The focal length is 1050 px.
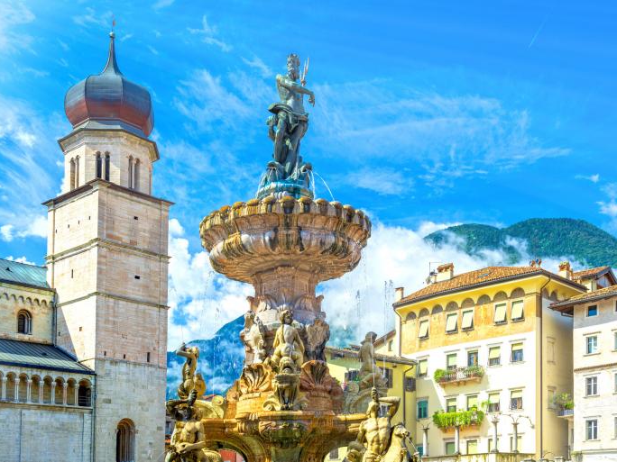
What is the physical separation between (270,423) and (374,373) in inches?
72.0

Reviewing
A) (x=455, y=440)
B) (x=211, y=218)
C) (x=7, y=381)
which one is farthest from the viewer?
(x=7, y=381)

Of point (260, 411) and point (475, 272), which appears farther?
point (475, 272)

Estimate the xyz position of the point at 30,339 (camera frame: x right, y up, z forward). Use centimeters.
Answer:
(-1754, -682, 6582)

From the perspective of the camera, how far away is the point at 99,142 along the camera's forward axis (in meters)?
69.8

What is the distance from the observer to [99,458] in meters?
61.4

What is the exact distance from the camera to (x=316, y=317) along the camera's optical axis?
53.1 feet

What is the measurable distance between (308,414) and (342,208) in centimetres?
330

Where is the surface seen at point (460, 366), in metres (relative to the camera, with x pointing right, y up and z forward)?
(7.15, -6.37, 49.27)

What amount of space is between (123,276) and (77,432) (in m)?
10.3

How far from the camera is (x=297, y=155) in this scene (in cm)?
1722

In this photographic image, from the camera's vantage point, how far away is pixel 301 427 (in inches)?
572

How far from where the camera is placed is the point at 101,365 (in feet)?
205

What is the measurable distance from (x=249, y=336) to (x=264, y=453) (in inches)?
72.7

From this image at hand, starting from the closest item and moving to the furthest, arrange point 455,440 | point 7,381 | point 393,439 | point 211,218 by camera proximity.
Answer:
point 393,439, point 211,218, point 455,440, point 7,381

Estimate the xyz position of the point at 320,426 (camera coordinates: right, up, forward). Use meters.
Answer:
(0.17, -2.75, 14.70)

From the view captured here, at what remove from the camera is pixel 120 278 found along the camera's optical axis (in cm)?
6548

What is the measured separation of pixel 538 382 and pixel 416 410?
7033 millimetres

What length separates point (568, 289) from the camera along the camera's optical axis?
48.6 meters

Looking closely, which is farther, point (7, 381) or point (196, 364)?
point (7, 381)

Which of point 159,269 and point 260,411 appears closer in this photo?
point 260,411

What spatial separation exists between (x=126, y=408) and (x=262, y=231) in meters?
49.5

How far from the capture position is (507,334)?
47689 millimetres
